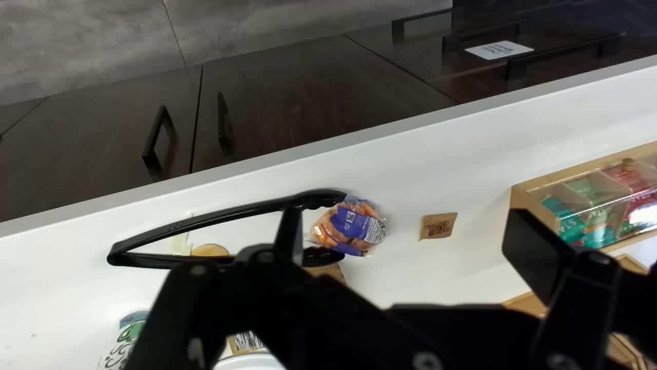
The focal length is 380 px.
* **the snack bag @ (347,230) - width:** 82 mm
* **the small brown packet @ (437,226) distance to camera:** 597 mm
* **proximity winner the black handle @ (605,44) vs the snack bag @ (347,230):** the snack bag
